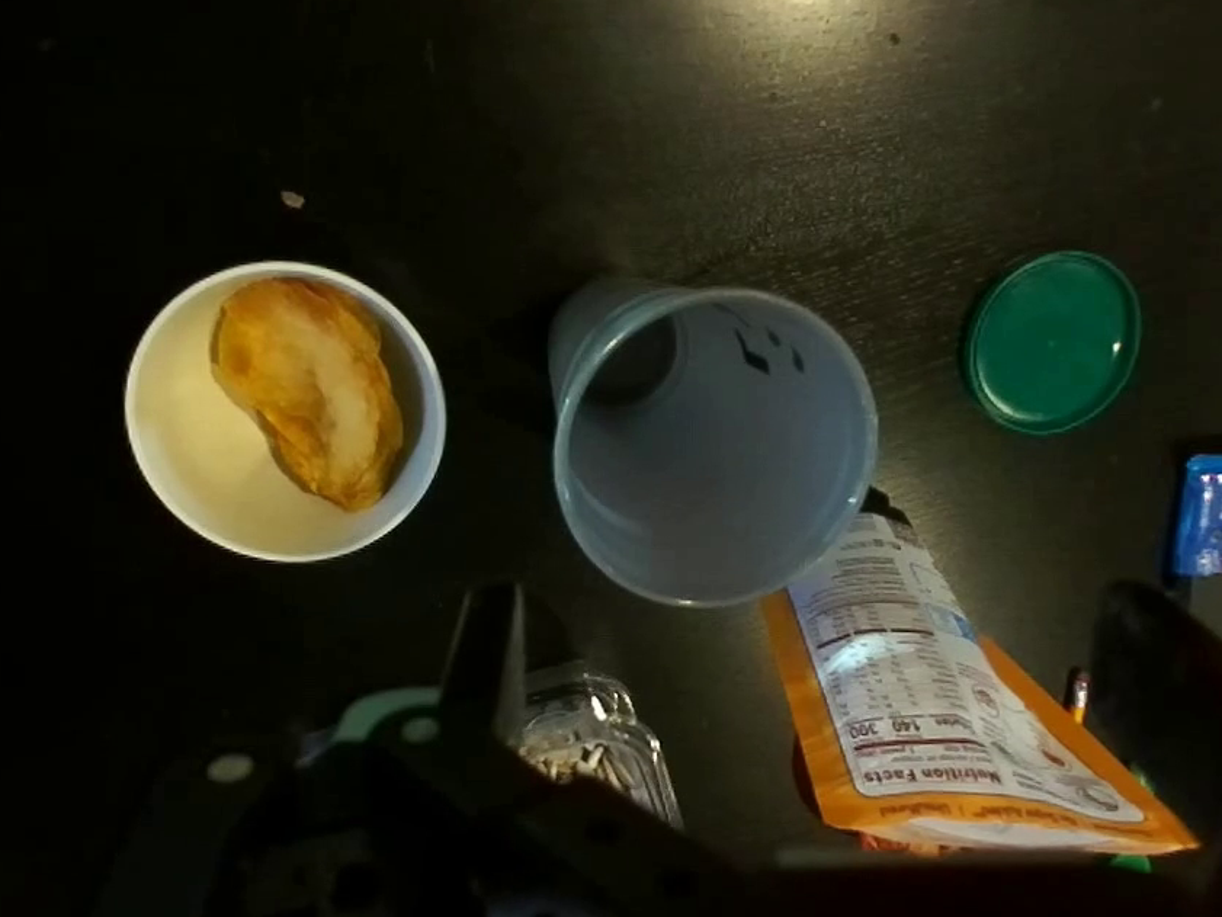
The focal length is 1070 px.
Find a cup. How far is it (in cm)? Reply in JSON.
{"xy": [215, 477], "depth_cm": 42.1}
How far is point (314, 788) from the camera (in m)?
0.112
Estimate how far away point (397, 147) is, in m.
0.431
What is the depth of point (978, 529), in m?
0.538
